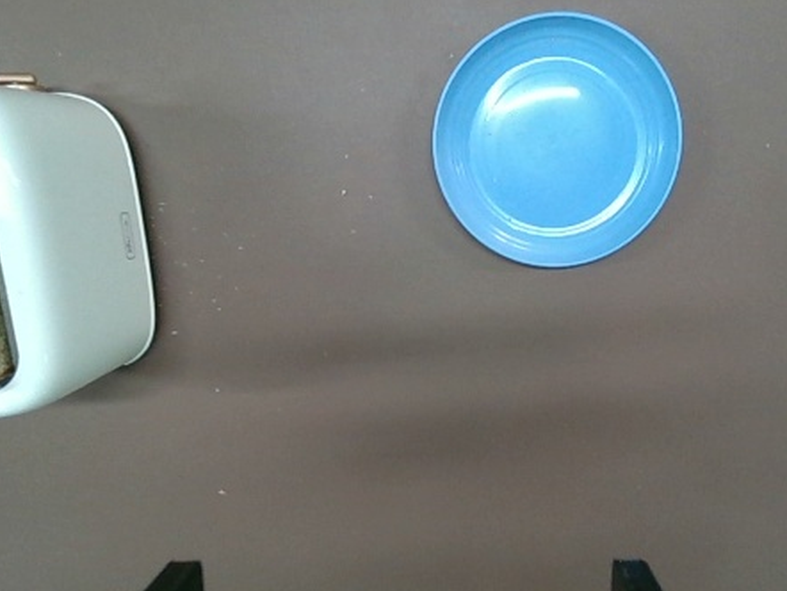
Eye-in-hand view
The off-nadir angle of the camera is 13°.
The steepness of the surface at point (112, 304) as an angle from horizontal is 90°.
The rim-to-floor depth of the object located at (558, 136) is 0.5 inches.
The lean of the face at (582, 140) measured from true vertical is 89°.
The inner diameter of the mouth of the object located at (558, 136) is 7.3 inches.
